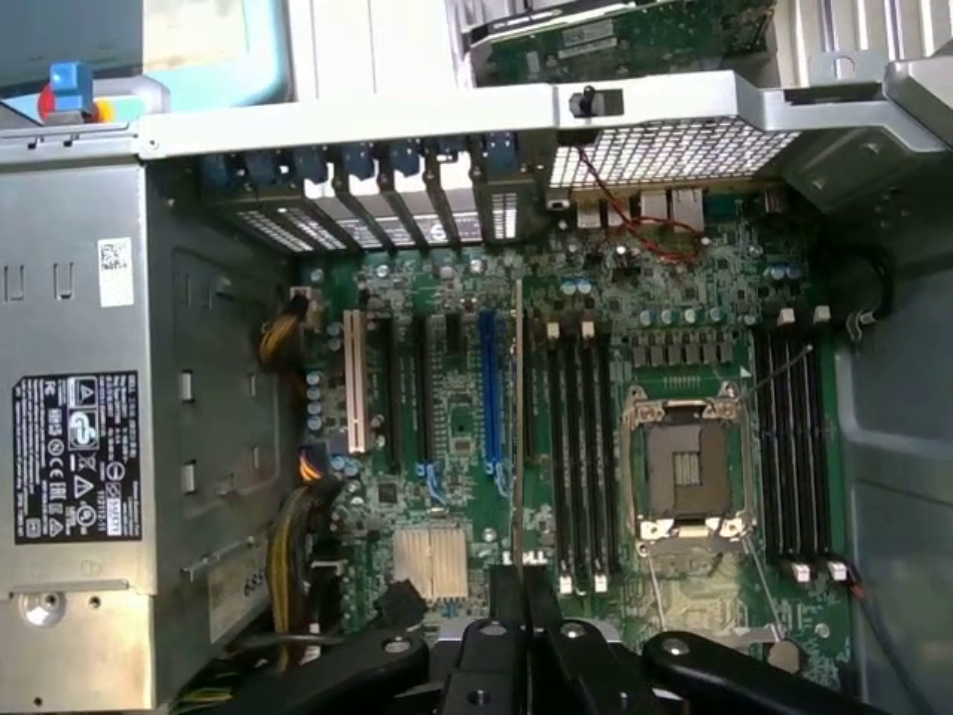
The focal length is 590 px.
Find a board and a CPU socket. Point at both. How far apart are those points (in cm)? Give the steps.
Board: at (593, 274), depth ≈ 36.0 cm
CPU socket: at (690, 455), depth ≈ 35.4 cm
Offset across the image ≈ 12.4 cm
Depth offset = 36.0 - 35.4 = 0.6 cm
Total distance = √(offset across the image² + depth offset²) = √(12.4² + 0.6²) = 12.4 cm
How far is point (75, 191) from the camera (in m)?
0.22
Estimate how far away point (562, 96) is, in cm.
21.2
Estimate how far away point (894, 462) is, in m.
0.30
